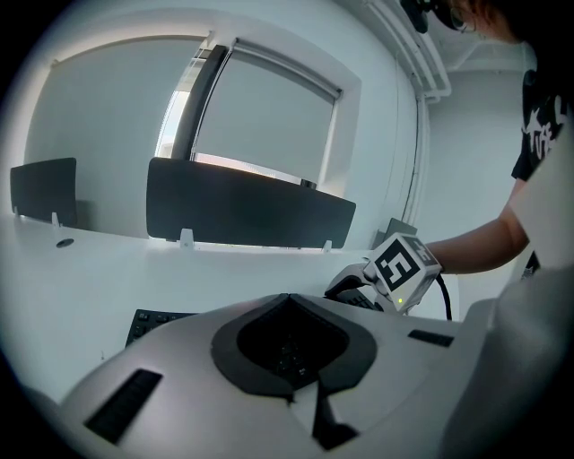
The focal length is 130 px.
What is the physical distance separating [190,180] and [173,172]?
0.175 feet

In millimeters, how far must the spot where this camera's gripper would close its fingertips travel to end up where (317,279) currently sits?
285

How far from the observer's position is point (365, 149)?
64.5 cm

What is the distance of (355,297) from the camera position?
0.282 m

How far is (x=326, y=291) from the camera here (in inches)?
10.78

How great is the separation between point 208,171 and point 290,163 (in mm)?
481

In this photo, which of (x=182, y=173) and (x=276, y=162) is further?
(x=276, y=162)

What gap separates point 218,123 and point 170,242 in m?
0.544

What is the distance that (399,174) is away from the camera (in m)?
0.922

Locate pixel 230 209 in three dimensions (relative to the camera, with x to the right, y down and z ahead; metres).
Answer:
(-0.169, -0.058, 0.382)

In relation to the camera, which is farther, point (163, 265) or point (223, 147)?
point (223, 147)

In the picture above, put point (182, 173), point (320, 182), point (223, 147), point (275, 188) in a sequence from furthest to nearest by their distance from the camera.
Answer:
point (320, 182) → point (223, 147) → point (275, 188) → point (182, 173)

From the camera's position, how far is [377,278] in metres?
0.176

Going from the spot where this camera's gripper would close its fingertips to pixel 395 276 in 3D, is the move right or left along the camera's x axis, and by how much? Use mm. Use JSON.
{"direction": "right", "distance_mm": 130}

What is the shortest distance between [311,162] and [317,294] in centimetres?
71.4

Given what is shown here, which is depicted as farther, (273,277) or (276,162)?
(276,162)

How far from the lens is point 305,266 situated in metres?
0.429

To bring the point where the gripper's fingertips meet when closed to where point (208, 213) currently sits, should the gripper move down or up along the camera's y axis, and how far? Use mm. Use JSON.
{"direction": "up", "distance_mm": 97}

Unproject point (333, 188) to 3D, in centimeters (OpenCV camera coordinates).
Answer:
(26.1, -22.7, 72.3)

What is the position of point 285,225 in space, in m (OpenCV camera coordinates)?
(-0.004, -0.012, 0.477)

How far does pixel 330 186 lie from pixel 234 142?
55.5cm

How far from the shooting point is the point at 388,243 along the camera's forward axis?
6.21 inches

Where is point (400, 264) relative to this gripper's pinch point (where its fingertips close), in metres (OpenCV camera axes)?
(0.133, -0.008, 0.027)

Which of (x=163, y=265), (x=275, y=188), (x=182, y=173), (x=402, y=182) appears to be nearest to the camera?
(x=163, y=265)

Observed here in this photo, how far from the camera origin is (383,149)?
72.9cm

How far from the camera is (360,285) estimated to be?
24.0 cm

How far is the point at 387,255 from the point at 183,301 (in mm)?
330
